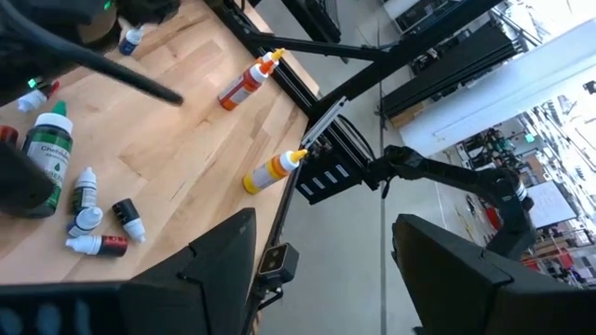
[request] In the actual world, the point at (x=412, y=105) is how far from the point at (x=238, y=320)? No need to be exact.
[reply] 406 cm
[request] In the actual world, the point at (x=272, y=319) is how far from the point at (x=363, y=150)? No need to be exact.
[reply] 96 cm
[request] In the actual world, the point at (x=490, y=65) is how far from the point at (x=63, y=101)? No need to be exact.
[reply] 397 cm
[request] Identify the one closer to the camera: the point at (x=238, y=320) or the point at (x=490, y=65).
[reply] the point at (x=238, y=320)
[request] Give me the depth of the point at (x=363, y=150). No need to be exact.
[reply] 85 cm
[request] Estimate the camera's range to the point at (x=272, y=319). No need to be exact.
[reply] 138 cm
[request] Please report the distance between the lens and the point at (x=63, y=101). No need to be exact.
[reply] 30 cm
